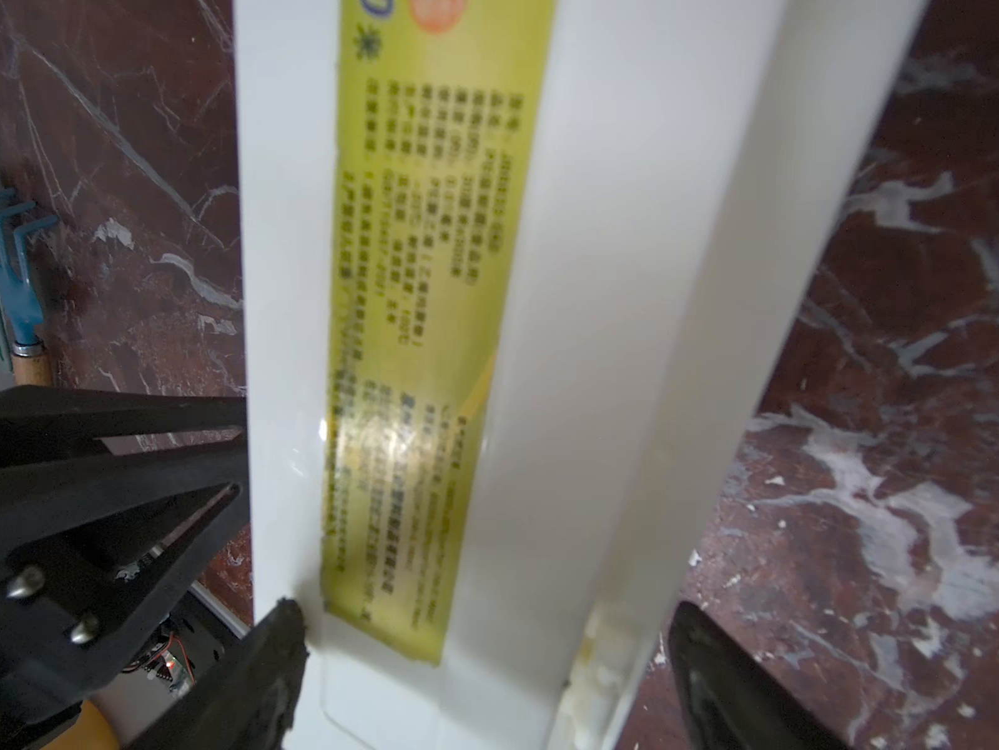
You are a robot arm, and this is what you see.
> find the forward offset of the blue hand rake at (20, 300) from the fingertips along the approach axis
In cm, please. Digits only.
25.2
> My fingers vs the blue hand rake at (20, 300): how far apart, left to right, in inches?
14.3 to the left
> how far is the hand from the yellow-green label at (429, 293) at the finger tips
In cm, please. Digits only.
7.0
